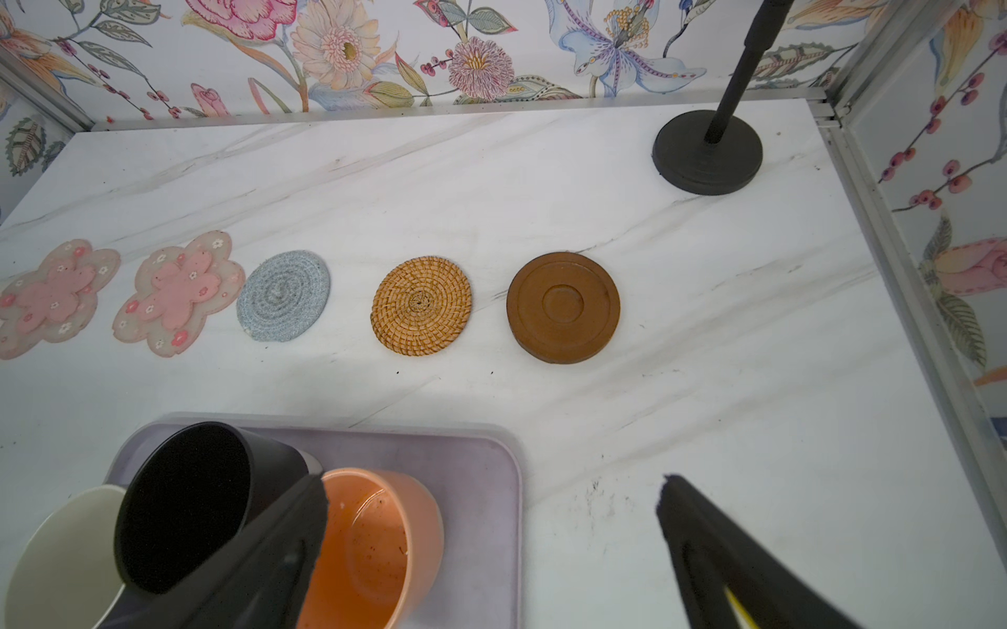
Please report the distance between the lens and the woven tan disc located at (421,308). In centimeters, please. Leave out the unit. 37
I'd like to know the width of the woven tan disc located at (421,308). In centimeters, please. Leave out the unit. 11
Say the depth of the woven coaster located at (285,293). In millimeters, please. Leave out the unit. 394
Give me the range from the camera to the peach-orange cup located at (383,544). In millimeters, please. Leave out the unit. 275
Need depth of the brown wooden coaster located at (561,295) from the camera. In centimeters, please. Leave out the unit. 35
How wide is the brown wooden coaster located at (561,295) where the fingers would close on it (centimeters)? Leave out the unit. 11
